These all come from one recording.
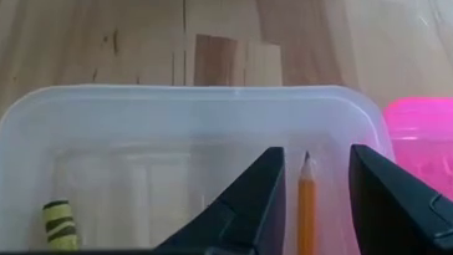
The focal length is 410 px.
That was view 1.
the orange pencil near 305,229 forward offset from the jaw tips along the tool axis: 0.037 m.
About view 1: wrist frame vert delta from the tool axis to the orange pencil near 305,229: 0.052 m down.
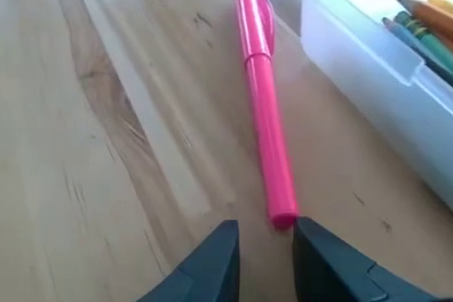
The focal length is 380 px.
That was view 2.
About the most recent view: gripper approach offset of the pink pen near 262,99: 0.023 m.
